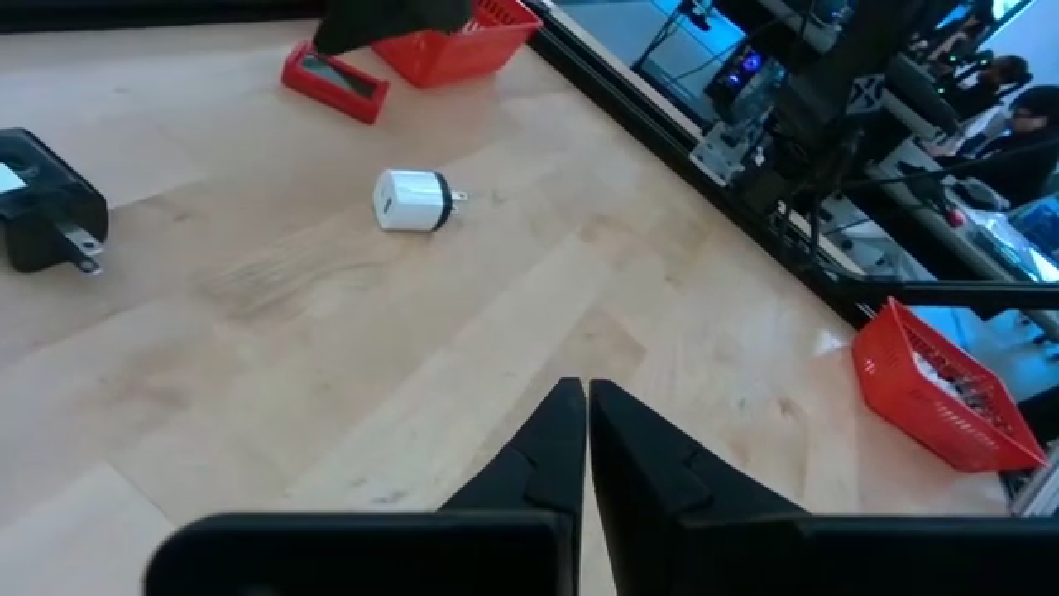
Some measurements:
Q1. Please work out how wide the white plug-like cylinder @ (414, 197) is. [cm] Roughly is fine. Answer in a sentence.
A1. Edge to edge, the white plug-like cylinder @ (414, 197) spans 5 centimeters.

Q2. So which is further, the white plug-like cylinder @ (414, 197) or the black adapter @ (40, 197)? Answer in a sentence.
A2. For the white plug-like cylinder @ (414, 197) versus the black adapter @ (40, 197), the deeper object is the white plug-like cylinder.

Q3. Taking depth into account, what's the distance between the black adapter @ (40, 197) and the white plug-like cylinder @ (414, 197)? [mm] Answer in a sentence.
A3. A string stretched from the black adapter @ (40, 197) to the white plug-like cylinder @ (414, 197) would measure 152 millimeters.

